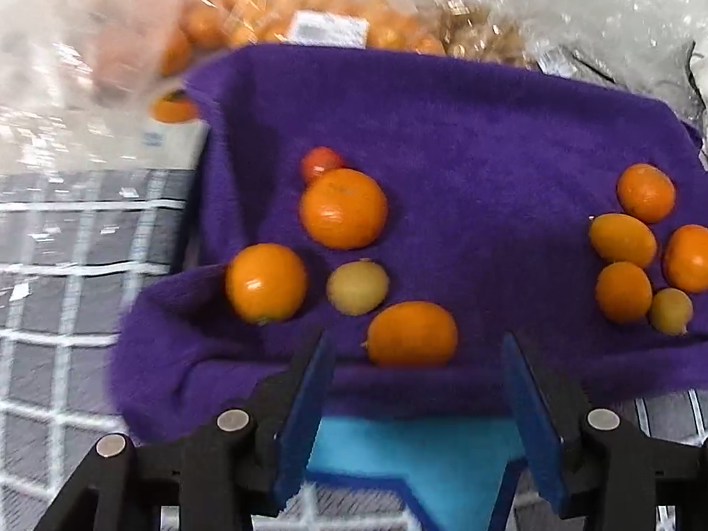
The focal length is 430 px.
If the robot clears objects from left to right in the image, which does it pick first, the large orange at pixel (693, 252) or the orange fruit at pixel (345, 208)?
the orange fruit
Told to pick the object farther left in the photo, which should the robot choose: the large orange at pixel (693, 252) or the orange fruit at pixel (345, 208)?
the orange fruit
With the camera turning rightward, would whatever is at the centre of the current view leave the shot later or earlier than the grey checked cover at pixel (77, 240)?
later
